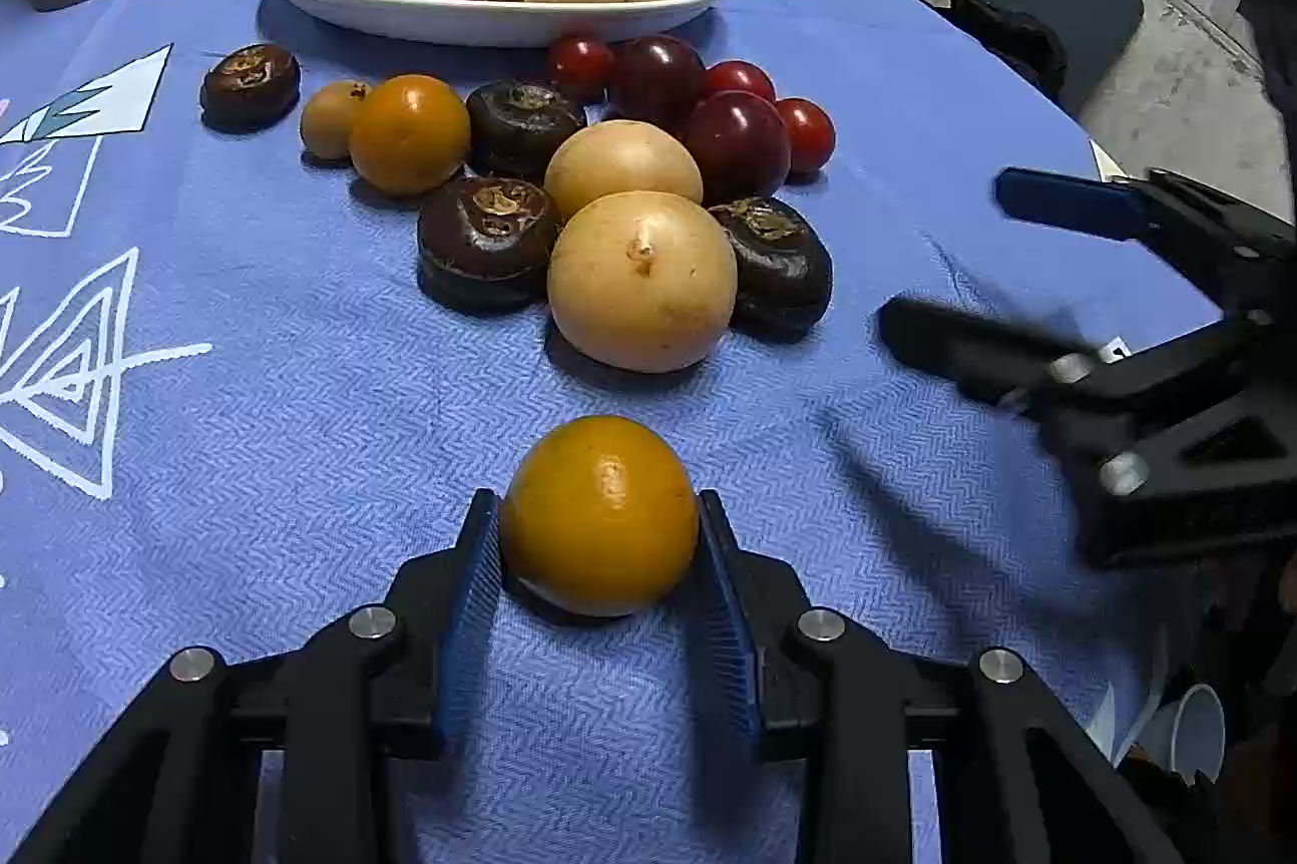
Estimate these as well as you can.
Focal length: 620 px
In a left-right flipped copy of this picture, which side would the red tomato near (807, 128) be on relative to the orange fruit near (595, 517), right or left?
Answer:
left
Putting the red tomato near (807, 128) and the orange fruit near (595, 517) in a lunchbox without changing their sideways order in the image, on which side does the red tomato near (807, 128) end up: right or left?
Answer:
right
